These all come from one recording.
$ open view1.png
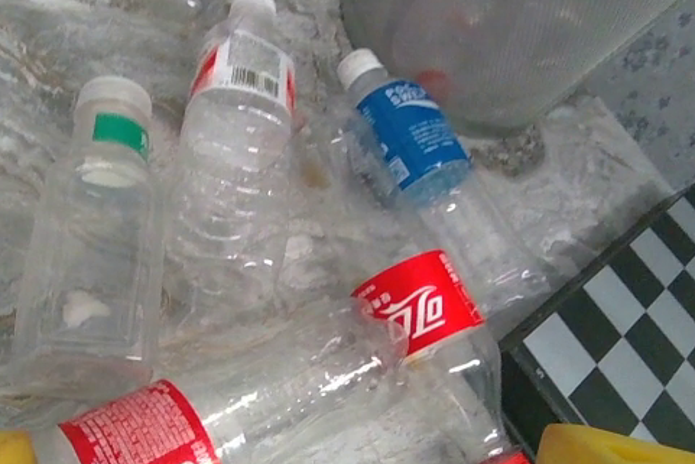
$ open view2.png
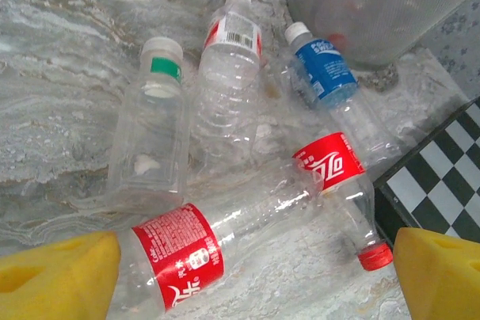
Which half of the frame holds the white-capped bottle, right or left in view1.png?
left
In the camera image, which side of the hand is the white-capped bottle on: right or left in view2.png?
left
